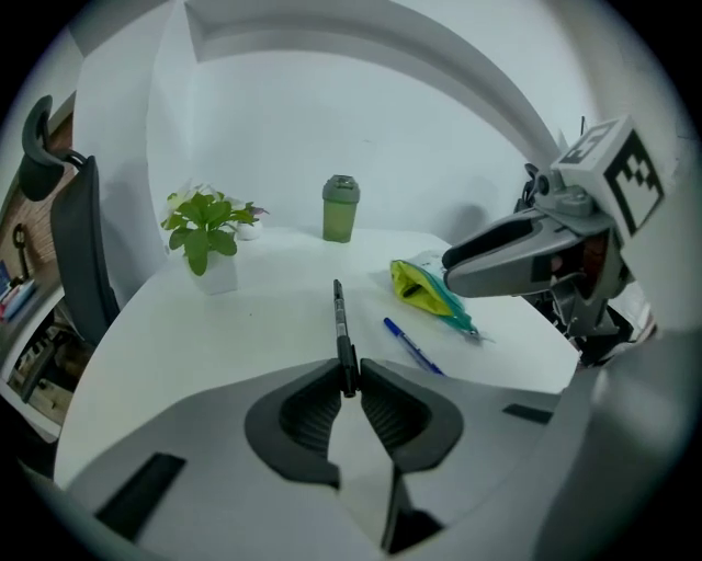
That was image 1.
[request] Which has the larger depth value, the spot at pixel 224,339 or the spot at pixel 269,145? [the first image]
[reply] The spot at pixel 269,145.
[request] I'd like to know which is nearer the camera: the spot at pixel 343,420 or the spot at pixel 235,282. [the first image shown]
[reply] The spot at pixel 343,420.
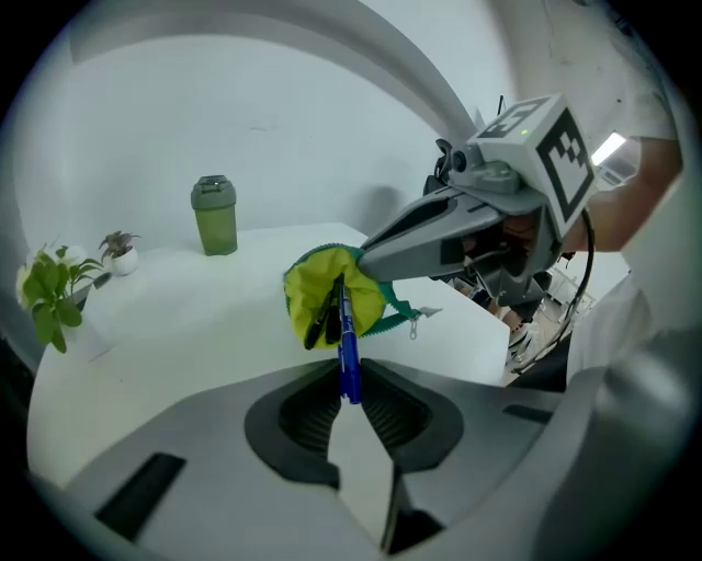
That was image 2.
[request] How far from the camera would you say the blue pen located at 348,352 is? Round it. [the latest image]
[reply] 11 cm.
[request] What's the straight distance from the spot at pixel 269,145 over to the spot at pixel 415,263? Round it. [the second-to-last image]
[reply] 54 cm.
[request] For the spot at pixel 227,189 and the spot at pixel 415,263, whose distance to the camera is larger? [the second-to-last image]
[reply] The spot at pixel 227,189.
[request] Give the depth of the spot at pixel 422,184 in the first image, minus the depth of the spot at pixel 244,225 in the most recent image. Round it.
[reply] 11 cm.
